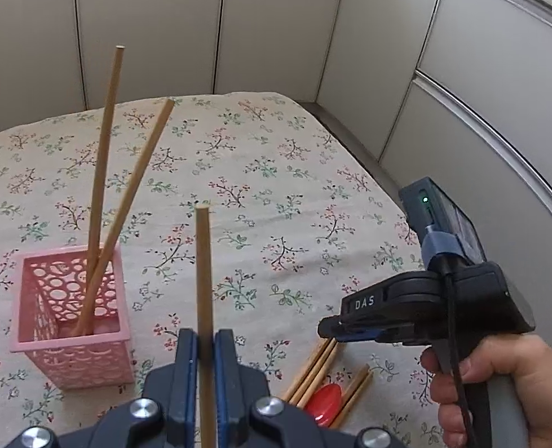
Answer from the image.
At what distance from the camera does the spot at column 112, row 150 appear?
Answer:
Roughly 44.4 cm
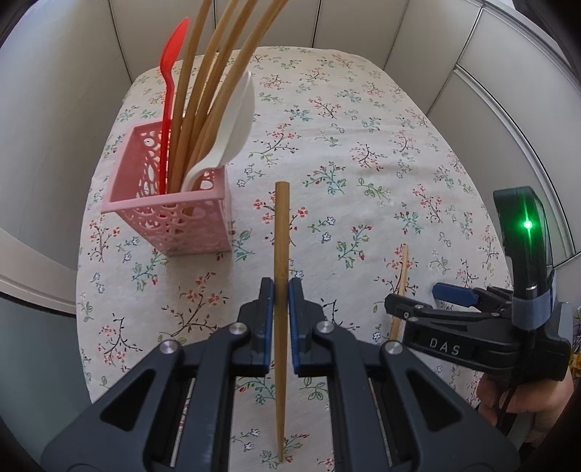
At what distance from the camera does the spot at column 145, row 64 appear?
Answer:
Roughly 59.3 cm
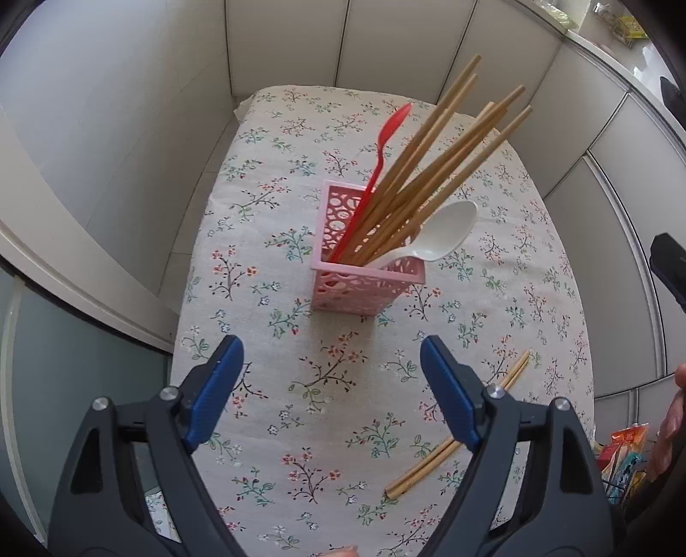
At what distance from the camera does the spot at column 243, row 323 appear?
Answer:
Roughly 23.3 cm
